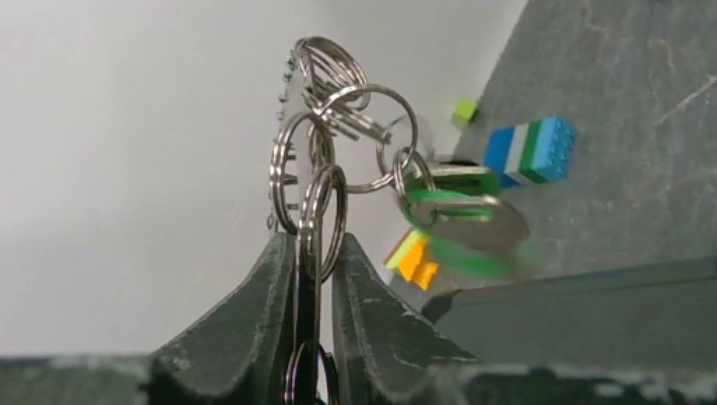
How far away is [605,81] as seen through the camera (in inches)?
26.88

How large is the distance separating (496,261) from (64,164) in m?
0.502

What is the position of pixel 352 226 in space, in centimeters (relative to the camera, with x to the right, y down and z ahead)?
(-0.9, 3.3, 83.7)

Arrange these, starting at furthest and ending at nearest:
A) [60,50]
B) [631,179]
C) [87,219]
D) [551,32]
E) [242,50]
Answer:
[551,32], [242,50], [87,219], [60,50], [631,179]

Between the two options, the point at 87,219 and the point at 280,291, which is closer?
the point at 280,291

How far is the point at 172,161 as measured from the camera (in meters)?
0.717

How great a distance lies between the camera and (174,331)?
2.468 ft

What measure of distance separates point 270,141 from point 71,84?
245mm

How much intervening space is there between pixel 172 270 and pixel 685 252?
54.9cm

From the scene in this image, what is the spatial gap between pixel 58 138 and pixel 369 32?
41.3cm

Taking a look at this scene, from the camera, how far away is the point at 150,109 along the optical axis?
0.696m

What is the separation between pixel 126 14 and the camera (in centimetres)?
66.6

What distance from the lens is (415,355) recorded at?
79 mm

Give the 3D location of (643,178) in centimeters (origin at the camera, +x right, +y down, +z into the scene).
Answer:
(27.0, -2.4, 59.0)

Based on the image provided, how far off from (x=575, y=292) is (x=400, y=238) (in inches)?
16.09

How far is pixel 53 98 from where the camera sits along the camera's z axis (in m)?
0.647

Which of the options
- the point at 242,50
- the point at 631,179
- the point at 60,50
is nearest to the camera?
the point at 631,179

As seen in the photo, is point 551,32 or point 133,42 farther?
point 551,32

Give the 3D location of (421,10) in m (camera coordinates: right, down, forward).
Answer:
(0.086, -0.268, 0.832)

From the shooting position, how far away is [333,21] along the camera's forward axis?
2.556 ft

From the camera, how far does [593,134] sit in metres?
0.665

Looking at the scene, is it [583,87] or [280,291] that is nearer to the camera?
[280,291]

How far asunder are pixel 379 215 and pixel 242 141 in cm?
22.2
